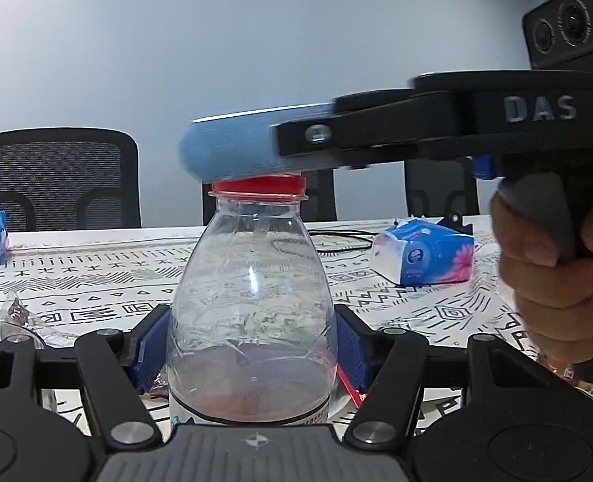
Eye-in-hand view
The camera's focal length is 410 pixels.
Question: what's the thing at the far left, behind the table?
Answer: a black mesh-back chair

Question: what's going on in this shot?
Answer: A gripper at the bottom holds a clear plastic bottle at a table with a patterned cover, while a second hand-held gripper reaches over the top of the bottle.

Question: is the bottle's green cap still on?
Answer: There's a cap on, but it's red.

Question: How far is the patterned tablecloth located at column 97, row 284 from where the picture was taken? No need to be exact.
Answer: 50cm

